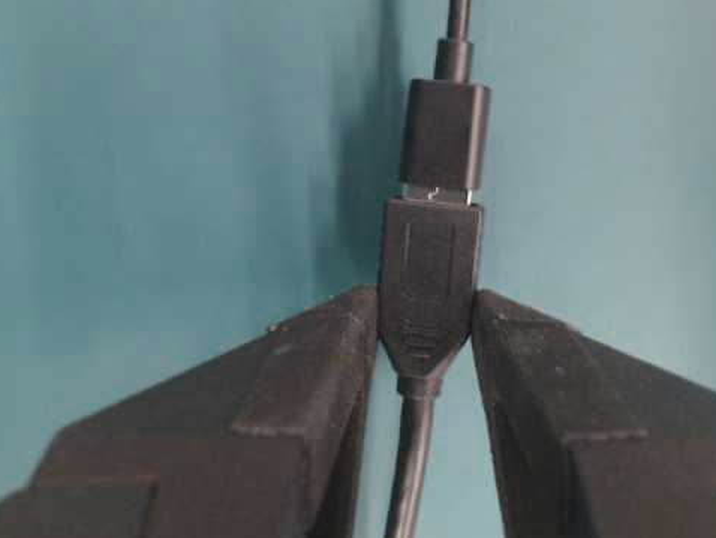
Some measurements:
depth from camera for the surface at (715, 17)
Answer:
approx. 18.1 cm
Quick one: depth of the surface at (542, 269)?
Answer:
approx. 18.8 cm
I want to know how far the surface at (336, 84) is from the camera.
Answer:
approx. 18.0 cm
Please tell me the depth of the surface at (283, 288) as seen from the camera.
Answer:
approx. 18.8 cm
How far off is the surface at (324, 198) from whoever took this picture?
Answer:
approx. 18.5 cm
